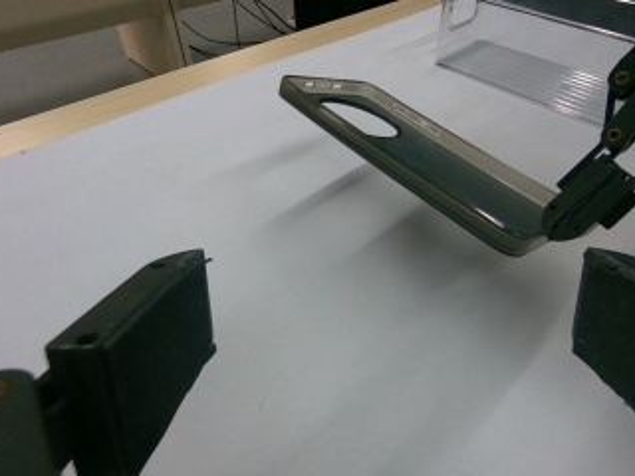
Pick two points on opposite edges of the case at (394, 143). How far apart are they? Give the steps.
Real size: about 15.9 cm
Edge pixels: (283, 77), (544, 232)
Size in the image = sqrt((544 - 283)^2 + (232 - 77)^2) = 304 px
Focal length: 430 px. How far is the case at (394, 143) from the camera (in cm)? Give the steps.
Distance from the camera = focal length * real size / size in the image = 430 * 15.9 / 304 = 22.5 cm
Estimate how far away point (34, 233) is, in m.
0.26
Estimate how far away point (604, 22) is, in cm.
39.0
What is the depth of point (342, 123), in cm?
21.7
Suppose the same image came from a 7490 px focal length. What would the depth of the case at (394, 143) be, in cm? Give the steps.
Distance from the camera = focal length * real size / size in the image = 7490 * 15.9 / 304 = 391.7 cm
